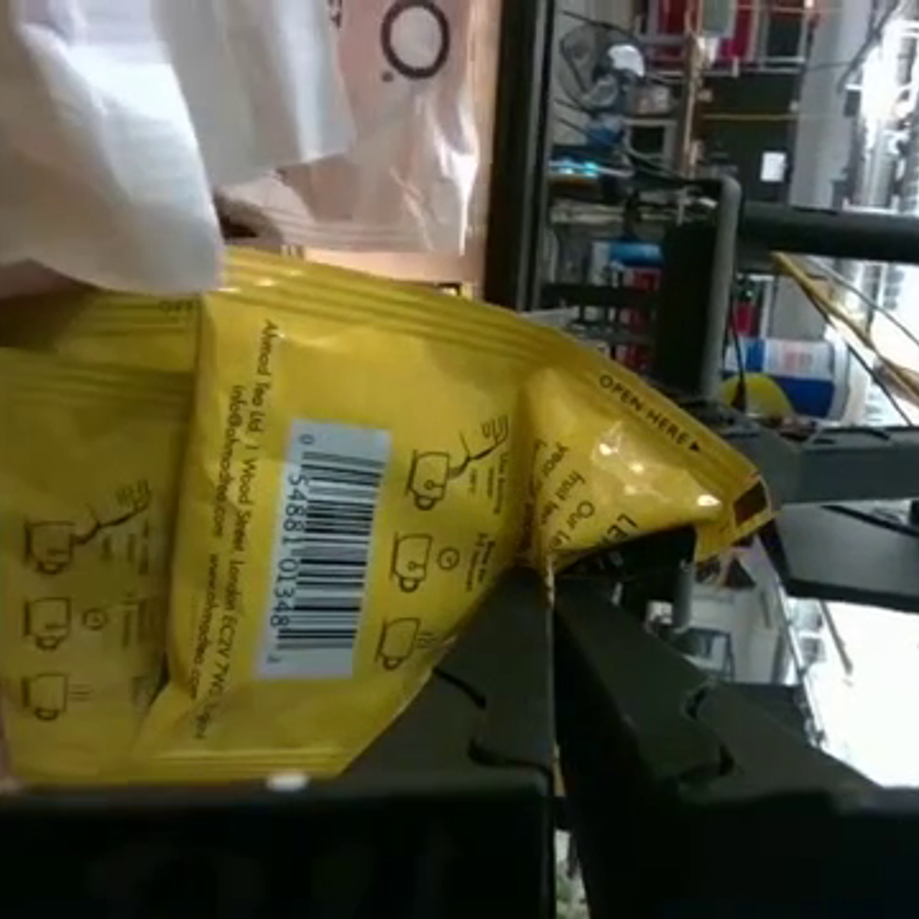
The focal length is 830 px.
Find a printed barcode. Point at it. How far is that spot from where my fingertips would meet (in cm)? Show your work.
Where the fingertips would meet: pixel (558, 612), depth ≈ 11.0 cm
Printed barcode: pixel (335, 450), depth ≈ 9.2 cm
Ahead = object depth - fingertip depth = 9.2 - 11.0 = -1.8 cm
Right of the fingertips ≈ -2.6 cm
Down from the fingertips ≈ -2.1 cm
Straight-line distance = sqrt(ahead^2 + right^2 + down^2) = sqrt((-1.8)^2 + (-2.6)^2 + (-2.1)^2) = 3.8 cm
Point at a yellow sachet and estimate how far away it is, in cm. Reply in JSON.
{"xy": [427, 448], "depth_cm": 9.4}
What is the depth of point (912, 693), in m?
3.816
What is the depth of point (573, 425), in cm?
9.6
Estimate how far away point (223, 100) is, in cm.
6.4
